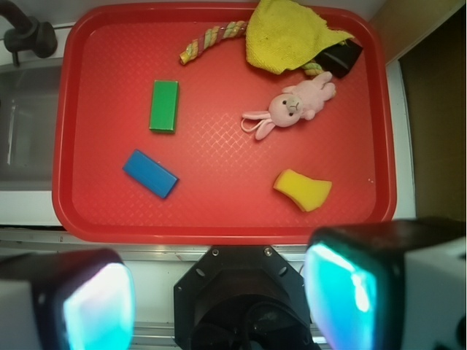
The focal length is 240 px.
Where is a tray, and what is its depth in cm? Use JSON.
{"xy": [219, 226], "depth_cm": 28.3}
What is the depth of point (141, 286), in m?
0.278
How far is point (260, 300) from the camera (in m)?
0.202
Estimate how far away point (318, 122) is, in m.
0.293
